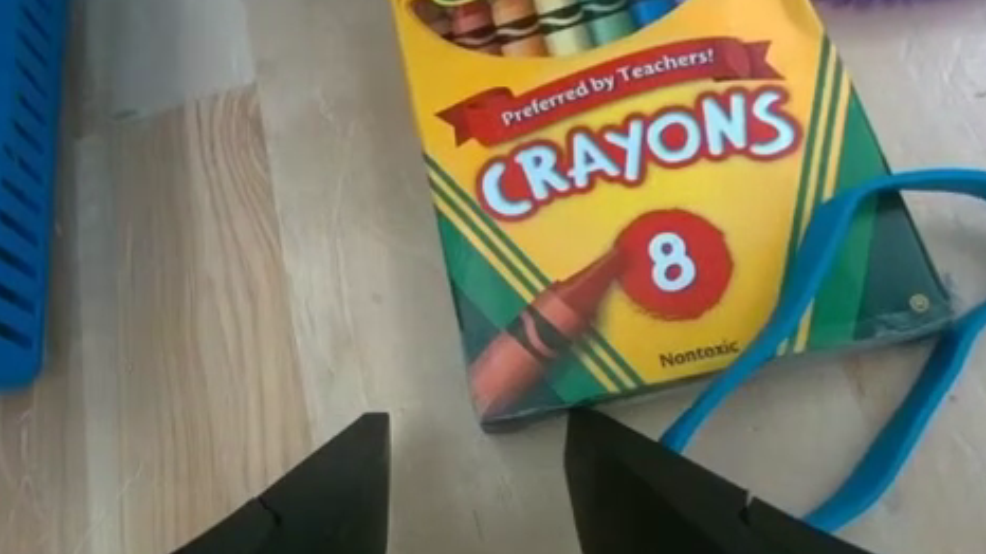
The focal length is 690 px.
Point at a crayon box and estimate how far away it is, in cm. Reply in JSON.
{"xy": [644, 127], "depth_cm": 11.0}
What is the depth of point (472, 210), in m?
0.112
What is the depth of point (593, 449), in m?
0.094
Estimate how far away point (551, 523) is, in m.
0.106
